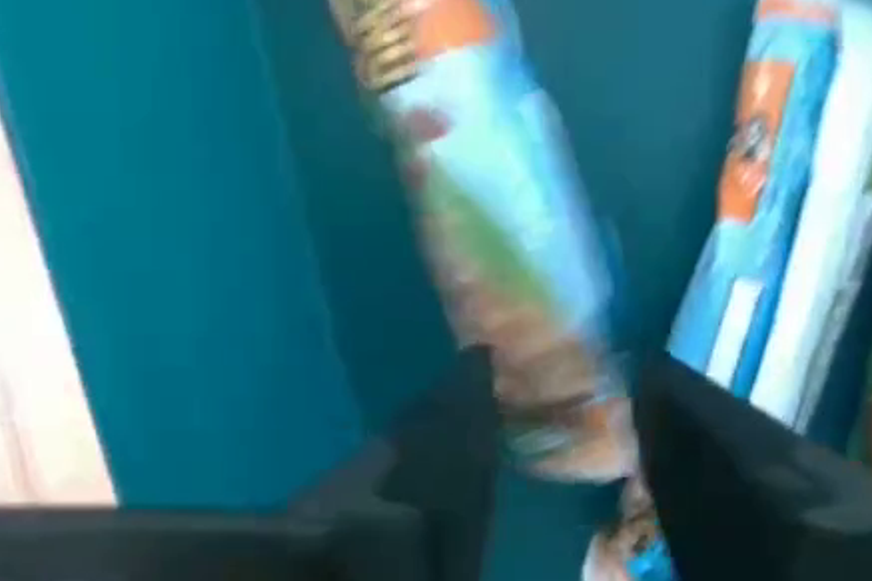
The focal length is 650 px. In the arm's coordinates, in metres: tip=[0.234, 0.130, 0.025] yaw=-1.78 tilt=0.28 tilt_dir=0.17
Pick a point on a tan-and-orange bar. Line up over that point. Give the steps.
Tan-and-orange bar: pixel (559, 416)
Spot straight below the gripper: (572, 374)
Error right in the image ≈ -0.002 m
Error up in the image ≈ -0.008 m
Image right, in the arm's axes = (cos(yaw), sin(yaw)) = (cos(-1.78), sin(-1.78)) = (-0.208, -0.978)
Image up, in the arm's axes = (-sin(yaw), cos(yaw)) = (0.978, -0.208)
Move = error right × image right + error up × image up = -0.002 × (-0.208, -0.978) + (-0.008) × (0.978, -0.208) = (-0.007, 0.004) m
New position = tip + move = (0.234, 0.130) + (-0.007, 0.004) = (0.227, 0.134) m
Distance to move = √((-0.007)² + 0.004²) = 0.008 m
Lined up to begin with (within 0.02 m)? 0.008 < 0.02, so yes
